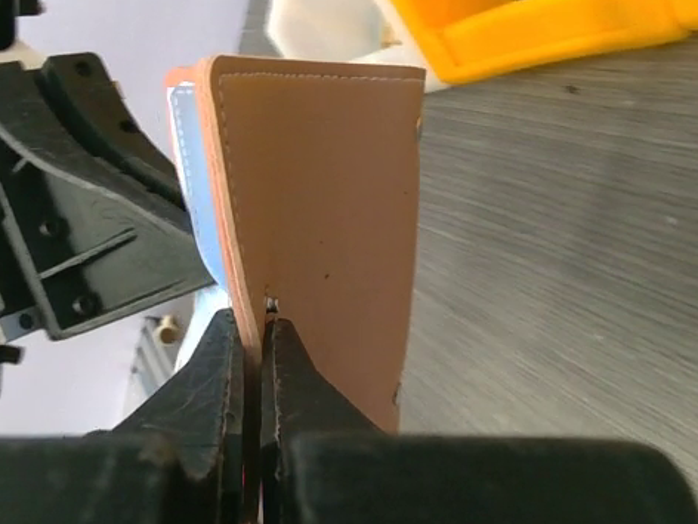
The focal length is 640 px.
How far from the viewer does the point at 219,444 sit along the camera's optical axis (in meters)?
0.072

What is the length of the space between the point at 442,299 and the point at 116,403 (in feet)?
2.036

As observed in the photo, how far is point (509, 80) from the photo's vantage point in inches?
12.93

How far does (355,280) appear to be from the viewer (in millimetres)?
147

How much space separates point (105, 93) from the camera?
231mm

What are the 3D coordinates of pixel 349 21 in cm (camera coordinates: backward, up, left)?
(-40.8, 15.3, 0.0)

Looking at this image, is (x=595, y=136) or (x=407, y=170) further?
(x=595, y=136)

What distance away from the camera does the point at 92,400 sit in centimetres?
80.3

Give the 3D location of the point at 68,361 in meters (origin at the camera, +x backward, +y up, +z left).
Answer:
(-0.771, -0.127, 0.354)

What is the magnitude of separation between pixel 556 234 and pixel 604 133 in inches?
1.81

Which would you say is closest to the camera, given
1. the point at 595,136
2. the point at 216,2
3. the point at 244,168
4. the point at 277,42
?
the point at 244,168

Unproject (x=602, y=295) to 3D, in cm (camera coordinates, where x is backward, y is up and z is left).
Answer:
(-27.0, -1.3, -10.0)

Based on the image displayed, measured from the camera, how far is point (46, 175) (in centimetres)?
20.7

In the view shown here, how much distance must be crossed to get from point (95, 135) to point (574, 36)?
0.602 feet

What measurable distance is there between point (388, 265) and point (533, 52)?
0.160m

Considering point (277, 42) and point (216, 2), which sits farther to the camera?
point (216, 2)

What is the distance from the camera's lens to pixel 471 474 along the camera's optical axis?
0.034 m

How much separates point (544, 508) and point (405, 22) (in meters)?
0.292

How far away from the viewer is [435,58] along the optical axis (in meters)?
0.308

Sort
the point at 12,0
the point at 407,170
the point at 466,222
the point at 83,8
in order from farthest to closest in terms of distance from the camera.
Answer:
the point at 83,8 > the point at 466,222 > the point at 12,0 > the point at 407,170

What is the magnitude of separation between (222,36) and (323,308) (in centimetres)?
65.5

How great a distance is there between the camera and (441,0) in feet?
0.976

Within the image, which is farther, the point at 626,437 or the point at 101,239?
the point at 626,437
